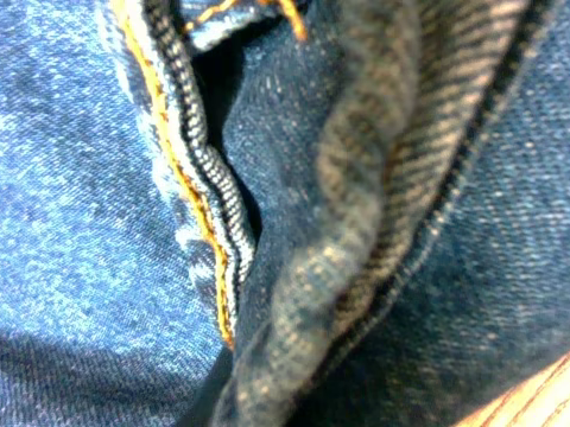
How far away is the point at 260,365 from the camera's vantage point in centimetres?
6.6

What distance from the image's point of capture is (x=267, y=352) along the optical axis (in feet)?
0.215

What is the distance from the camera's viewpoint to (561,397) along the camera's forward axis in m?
0.096

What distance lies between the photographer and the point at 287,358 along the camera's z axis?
6.4 centimetres
